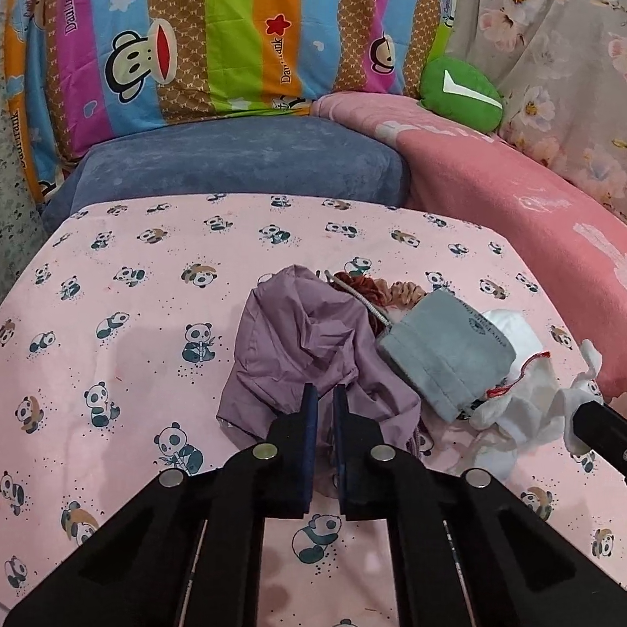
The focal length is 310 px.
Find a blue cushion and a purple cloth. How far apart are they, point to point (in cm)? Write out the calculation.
Blue cushion: at (277, 154), depth ≈ 52.1 cm
Purple cloth: at (302, 331), depth ≈ 16.5 cm
Offset in the image plane ≈ 32.6 cm
Depth offset = 52.1 − 16.5 = 35.6 cm
Distance = √(offset in the image plane² + depth offset²) = √(32.6² + 35.6²) = 48.3 cm
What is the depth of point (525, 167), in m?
0.630
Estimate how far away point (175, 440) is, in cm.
15.7
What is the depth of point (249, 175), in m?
0.469
